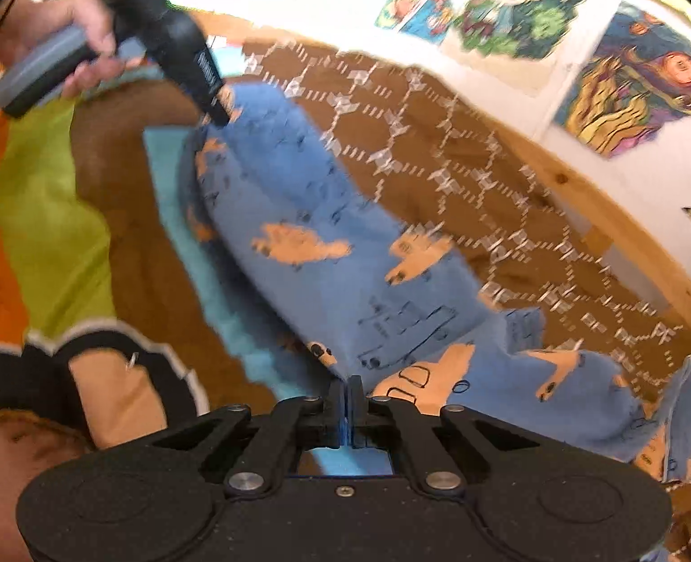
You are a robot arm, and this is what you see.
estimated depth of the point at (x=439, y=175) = 37.5 cm.
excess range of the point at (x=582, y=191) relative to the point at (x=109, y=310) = 27.7 cm.
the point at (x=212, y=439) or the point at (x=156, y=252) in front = The point at (x=212, y=439).
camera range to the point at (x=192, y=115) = 28.5 cm.
